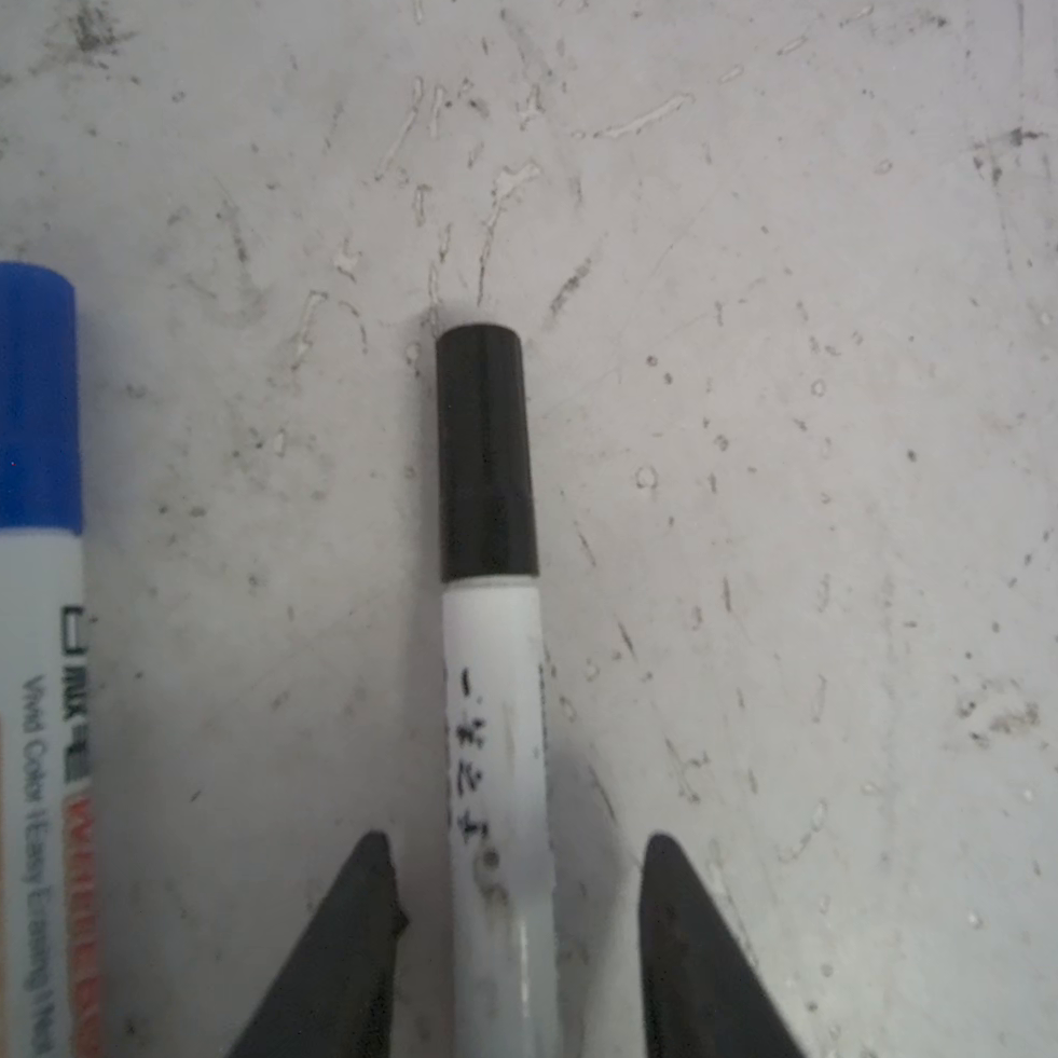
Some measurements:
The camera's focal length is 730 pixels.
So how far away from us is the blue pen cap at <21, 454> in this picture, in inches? approx. 4 inches
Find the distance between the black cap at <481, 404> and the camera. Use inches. approx. 4 inches
